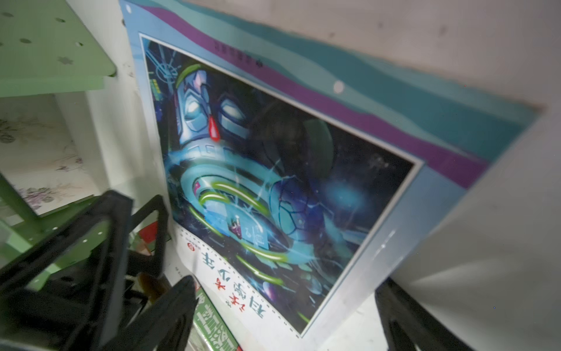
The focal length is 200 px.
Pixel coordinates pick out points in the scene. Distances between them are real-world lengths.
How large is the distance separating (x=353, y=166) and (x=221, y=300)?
0.228 m

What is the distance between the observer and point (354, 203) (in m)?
0.079

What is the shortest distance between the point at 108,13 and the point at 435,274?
0.723 feet

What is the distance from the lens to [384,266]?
0.273ft

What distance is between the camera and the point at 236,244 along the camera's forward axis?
150 mm

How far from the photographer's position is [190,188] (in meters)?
0.157

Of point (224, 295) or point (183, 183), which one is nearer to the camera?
point (183, 183)

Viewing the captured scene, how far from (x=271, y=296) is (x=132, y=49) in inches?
7.29

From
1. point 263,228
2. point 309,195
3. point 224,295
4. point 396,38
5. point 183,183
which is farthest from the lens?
point 224,295

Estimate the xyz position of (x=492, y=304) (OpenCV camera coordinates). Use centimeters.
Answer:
(7.0, 4.1, 6.6)

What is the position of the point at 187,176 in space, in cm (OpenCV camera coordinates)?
(-7.3, 0.1, 15.2)

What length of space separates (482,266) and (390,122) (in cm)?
5.2

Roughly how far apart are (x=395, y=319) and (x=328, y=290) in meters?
0.037

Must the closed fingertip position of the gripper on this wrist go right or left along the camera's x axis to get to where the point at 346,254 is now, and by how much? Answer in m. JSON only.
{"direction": "right", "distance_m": 0.029}

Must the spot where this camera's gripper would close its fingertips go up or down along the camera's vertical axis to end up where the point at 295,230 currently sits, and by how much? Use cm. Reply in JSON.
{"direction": "up", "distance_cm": 2.2}

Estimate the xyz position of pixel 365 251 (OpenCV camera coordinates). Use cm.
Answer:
(3.6, 3.1, 8.5)

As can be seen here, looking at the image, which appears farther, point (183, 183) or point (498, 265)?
point (183, 183)

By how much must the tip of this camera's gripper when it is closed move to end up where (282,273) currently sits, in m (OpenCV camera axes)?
(-0.001, 0.010, 0.035)

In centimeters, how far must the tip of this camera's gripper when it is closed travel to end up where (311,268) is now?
2.2

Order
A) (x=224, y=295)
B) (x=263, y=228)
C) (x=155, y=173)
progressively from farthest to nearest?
(x=224, y=295)
(x=155, y=173)
(x=263, y=228)

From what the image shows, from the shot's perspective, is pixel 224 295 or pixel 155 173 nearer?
pixel 155 173

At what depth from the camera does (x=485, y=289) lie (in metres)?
0.065

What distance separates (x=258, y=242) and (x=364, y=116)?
9.9 centimetres

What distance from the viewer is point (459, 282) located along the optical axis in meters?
0.069

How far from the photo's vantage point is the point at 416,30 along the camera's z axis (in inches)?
2.00

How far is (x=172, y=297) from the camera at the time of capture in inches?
3.32

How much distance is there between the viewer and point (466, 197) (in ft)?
0.191
